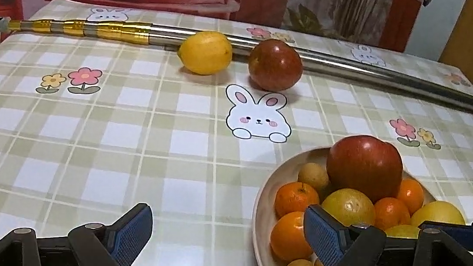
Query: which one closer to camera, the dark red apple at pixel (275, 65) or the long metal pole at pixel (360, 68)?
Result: the dark red apple
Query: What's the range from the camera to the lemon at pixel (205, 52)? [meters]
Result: 0.365 meters
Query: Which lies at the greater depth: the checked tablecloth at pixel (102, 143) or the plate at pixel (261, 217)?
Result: the checked tablecloth
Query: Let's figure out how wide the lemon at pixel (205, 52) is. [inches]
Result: 2.6 inches
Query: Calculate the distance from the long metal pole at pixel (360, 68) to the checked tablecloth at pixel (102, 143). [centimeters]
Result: 36.7 centimeters
